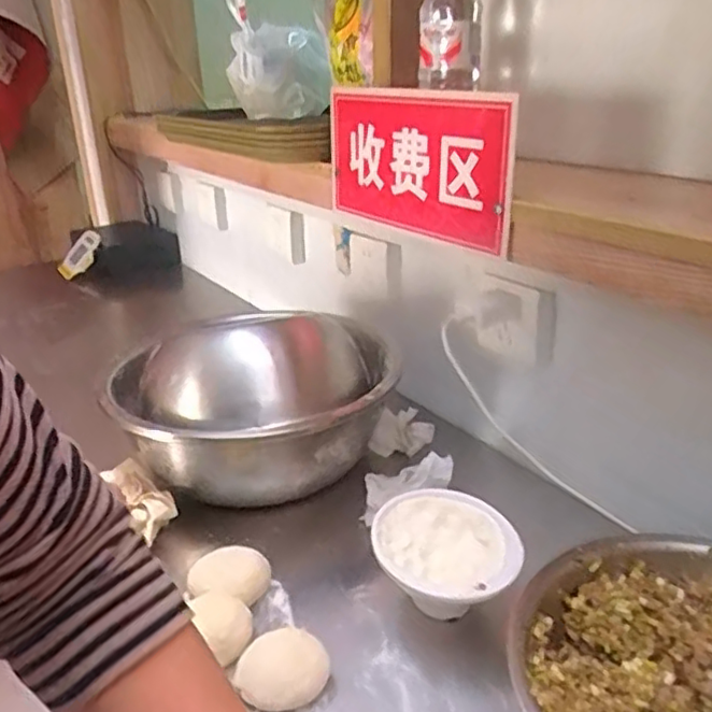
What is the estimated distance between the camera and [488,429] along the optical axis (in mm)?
829

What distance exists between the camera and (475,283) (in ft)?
2.439

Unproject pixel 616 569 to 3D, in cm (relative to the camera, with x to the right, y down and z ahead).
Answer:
(20.4, 16.7, 53.0)

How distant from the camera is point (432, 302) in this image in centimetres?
84.2

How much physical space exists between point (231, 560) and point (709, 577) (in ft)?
1.268

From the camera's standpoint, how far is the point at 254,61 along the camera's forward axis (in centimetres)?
100.7

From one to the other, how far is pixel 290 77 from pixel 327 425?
64.1cm

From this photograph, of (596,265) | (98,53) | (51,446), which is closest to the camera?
(51,446)

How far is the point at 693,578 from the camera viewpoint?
0.523 meters

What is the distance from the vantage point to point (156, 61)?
159.7 centimetres

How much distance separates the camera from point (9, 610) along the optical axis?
0.335 m

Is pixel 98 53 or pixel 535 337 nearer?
pixel 535 337

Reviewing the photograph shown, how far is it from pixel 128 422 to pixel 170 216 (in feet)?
3.339

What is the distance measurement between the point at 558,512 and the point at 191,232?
1.012m

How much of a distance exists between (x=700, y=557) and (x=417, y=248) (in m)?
0.440

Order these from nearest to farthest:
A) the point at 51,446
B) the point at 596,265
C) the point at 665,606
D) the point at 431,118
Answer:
the point at 51,446 → the point at 665,606 → the point at 596,265 → the point at 431,118

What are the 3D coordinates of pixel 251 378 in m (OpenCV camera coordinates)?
(-0.109, 0.023, 0.705)

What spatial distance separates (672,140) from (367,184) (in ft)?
1.051

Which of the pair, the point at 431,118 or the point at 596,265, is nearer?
the point at 596,265

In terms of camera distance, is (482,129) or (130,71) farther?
(130,71)

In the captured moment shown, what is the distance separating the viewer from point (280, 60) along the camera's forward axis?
41.91 inches

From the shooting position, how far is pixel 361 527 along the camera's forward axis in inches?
26.33

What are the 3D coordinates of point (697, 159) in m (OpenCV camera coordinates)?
(0.335, -0.193, 0.664)
